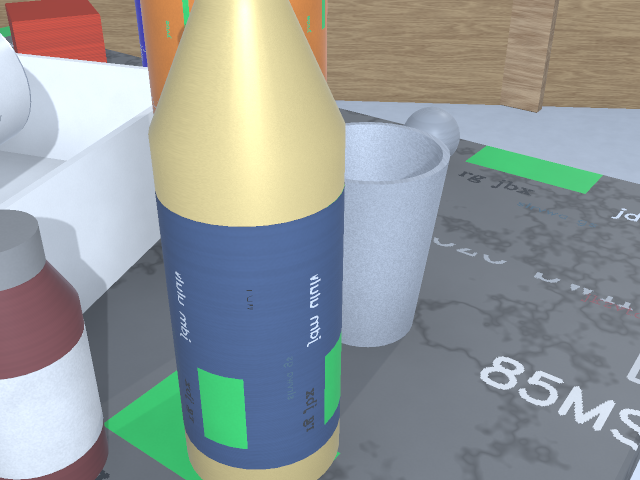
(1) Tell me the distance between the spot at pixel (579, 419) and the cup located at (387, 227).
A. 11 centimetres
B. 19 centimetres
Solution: A. 11 centimetres
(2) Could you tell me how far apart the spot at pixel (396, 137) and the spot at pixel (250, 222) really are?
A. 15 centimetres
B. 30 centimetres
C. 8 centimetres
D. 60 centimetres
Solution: A. 15 centimetres
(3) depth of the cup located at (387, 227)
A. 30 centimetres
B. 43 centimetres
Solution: A. 30 centimetres
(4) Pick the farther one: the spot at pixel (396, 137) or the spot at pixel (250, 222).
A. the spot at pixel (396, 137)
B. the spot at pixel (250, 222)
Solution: A. the spot at pixel (396, 137)
